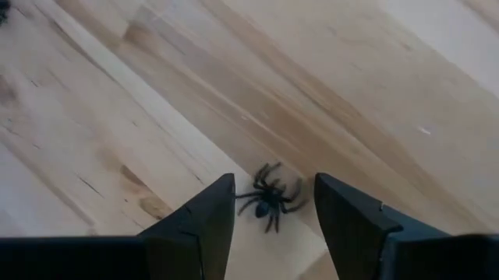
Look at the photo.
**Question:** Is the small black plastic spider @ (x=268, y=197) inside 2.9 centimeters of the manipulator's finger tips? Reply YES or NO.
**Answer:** YES

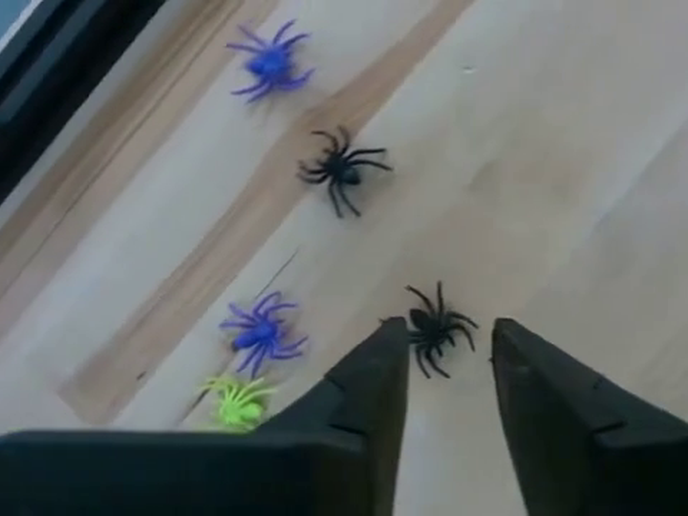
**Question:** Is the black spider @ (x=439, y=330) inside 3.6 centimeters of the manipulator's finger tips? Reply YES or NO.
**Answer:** NO

